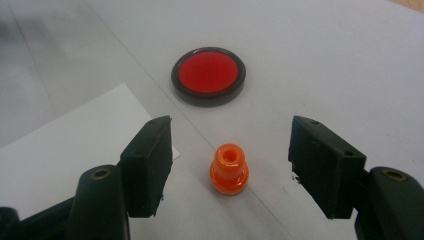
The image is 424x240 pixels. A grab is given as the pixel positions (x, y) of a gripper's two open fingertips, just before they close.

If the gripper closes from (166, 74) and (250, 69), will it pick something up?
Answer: Yes

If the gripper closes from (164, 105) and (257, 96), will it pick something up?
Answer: No

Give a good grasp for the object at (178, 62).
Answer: [[162, 83], [255, 74]]

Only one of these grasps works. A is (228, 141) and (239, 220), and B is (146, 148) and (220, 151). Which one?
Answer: A

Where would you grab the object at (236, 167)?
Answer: [[203, 156], [258, 197]]

